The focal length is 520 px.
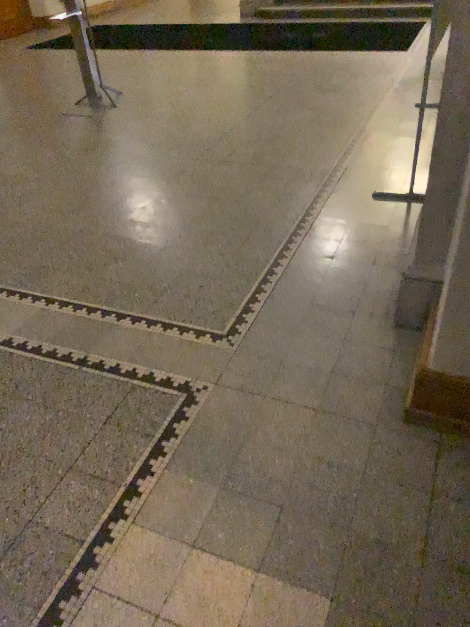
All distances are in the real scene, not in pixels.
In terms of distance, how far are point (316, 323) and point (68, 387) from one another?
3.43ft

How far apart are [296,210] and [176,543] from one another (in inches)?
83.3

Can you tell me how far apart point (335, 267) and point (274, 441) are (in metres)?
1.11

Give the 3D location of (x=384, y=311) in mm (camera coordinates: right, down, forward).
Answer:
(655, 19, 2254)

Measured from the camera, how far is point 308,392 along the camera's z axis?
1.91 m

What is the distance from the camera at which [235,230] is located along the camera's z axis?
2.95 meters

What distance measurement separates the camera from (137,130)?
15.1 ft

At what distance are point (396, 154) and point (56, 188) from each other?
241 cm

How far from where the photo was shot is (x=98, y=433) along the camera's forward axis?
183 centimetres

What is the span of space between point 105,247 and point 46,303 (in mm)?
539

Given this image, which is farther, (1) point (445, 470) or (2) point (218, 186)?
(2) point (218, 186)

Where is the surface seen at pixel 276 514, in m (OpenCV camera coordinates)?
(0.13, 0.61, 1.52)

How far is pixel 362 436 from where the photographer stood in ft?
5.67

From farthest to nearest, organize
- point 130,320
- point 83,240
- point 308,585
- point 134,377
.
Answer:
point 83,240
point 130,320
point 134,377
point 308,585

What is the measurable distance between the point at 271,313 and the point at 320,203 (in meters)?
1.13

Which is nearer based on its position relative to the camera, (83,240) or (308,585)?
(308,585)

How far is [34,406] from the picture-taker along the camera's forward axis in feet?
6.43

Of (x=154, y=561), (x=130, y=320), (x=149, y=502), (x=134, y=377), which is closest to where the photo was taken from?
(x=154, y=561)

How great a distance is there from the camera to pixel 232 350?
212cm

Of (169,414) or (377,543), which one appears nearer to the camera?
(377,543)

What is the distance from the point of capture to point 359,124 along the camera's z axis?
13.9 ft

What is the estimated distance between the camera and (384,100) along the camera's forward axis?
4680 mm

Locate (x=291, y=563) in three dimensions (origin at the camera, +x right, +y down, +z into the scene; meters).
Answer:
(0.15, 0.69, 1.40)
